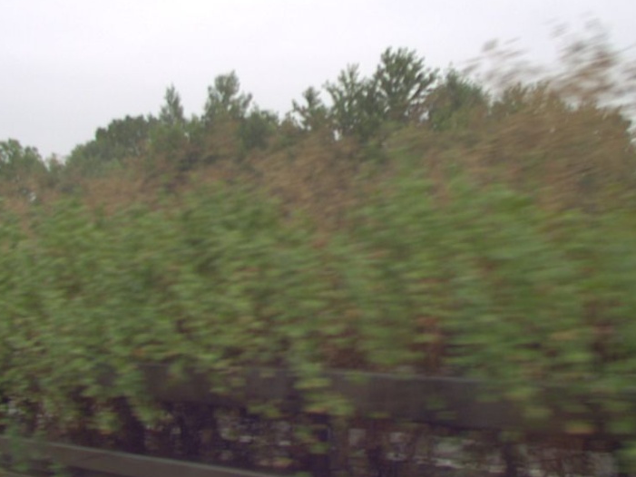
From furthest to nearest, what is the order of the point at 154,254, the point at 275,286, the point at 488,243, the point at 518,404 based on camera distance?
1. the point at 154,254
2. the point at 275,286
3. the point at 488,243
4. the point at 518,404

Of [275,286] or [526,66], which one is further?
[275,286]

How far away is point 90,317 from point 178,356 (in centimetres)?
54

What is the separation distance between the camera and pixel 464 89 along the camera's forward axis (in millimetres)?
4470

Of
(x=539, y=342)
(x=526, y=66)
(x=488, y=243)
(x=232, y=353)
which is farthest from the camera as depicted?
(x=526, y=66)

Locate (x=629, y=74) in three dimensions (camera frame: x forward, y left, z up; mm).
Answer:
(4316, -1427, 726)

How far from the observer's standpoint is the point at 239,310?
3691 mm

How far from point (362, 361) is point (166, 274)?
1.20m

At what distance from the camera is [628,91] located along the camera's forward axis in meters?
3.81

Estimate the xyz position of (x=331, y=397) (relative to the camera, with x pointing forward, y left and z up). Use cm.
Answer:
(342, -5, -59)

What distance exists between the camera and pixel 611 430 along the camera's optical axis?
2.81m

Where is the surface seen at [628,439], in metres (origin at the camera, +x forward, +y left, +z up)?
(2.77, -0.94, -0.60)

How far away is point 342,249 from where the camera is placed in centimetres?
355

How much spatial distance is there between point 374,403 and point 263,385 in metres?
0.60

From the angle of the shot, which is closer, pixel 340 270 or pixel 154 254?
pixel 340 270

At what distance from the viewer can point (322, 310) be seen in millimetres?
3481

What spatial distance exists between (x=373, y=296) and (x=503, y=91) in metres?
1.26

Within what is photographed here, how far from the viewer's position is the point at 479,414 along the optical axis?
3139 millimetres

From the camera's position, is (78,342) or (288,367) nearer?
(288,367)

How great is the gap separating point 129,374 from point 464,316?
1649 millimetres

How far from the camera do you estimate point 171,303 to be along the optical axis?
4072mm

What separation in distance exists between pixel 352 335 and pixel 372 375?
18cm

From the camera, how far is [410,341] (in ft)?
10.8
